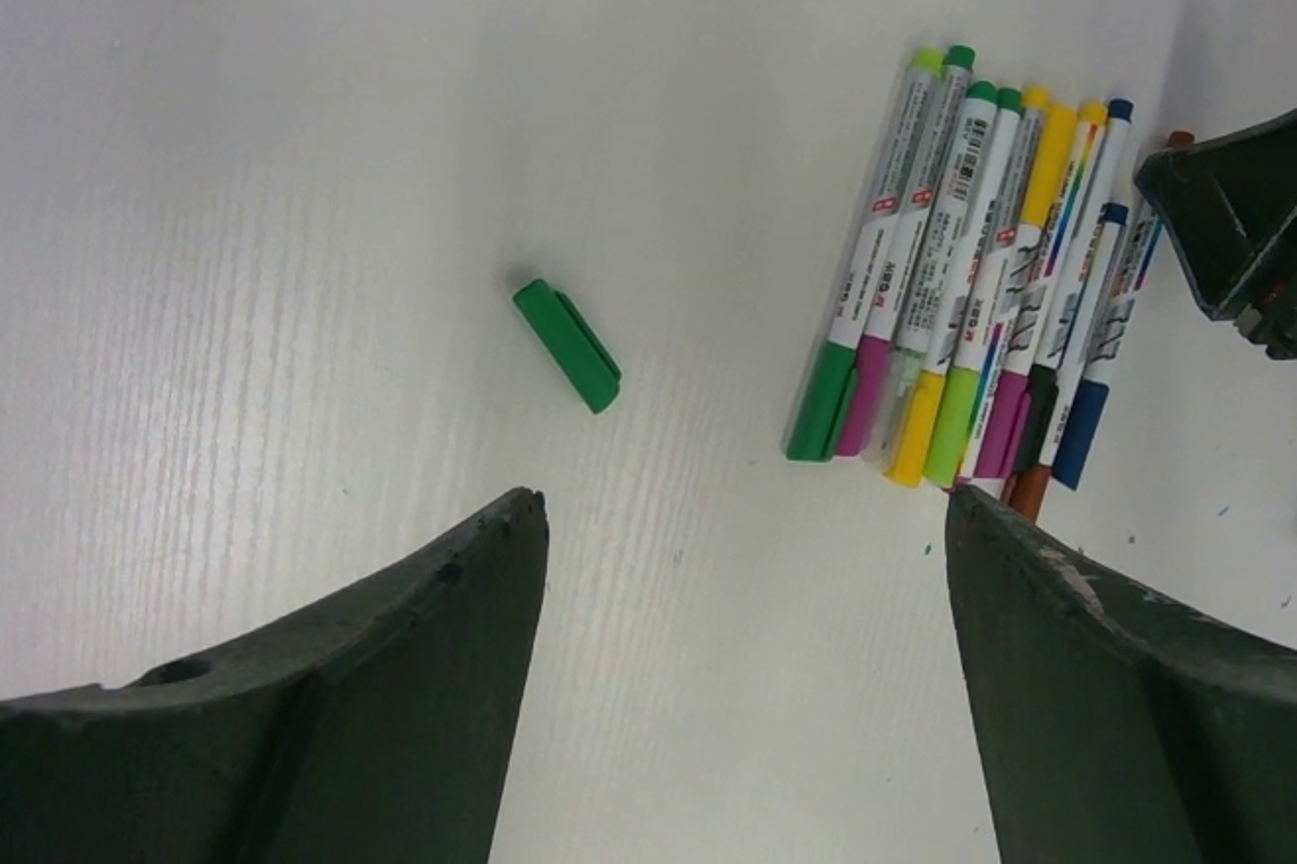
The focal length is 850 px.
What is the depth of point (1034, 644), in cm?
10.1
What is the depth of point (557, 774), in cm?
28.2
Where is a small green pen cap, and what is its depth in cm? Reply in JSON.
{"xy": [554, 317], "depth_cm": 24.6}
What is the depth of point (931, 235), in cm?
28.8
